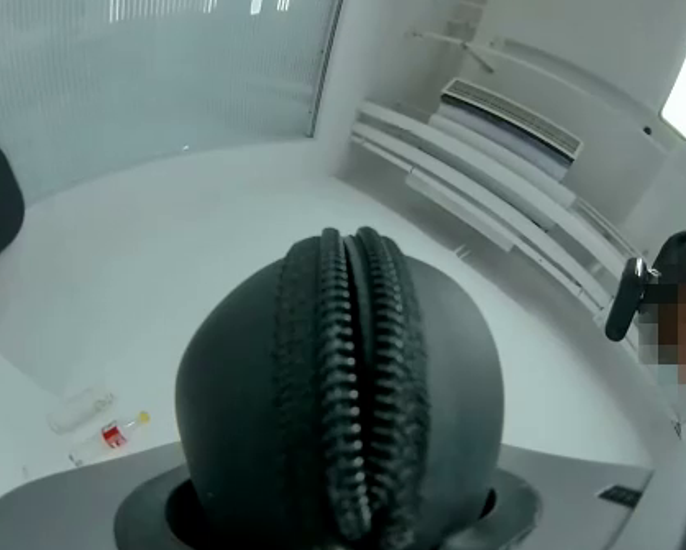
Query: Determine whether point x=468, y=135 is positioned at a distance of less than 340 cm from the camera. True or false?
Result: True.
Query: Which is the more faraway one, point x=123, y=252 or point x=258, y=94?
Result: Point x=258, y=94.
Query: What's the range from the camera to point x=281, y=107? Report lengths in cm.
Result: 130.9 cm.
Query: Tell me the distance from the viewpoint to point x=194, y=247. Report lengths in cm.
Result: 98.7 cm.
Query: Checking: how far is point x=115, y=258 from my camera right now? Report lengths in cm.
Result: 81.9 cm.
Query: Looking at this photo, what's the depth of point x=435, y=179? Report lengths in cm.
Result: 155.2 cm.
